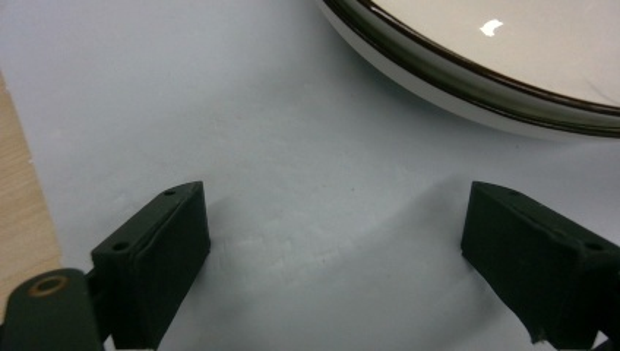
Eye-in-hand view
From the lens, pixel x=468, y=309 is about 0.096 meters away.
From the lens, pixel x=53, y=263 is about 0.107 meters away.
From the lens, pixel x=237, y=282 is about 0.099 meters away.
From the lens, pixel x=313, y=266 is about 0.100 meters away.
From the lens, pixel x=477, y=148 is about 0.111 meters away.
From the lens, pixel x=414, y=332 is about 0.094 meters away.
